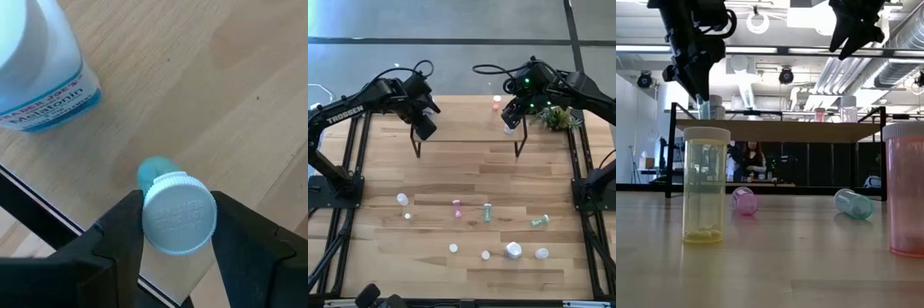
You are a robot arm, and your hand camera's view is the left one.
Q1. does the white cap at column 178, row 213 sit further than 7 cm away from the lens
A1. yes

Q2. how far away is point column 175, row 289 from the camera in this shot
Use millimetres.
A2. 154 mm

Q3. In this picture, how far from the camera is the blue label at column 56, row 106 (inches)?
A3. 4.6 in

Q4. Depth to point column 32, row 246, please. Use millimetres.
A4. 300 mm

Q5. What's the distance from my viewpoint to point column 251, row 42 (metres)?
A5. 0.159 m

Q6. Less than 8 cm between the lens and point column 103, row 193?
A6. no

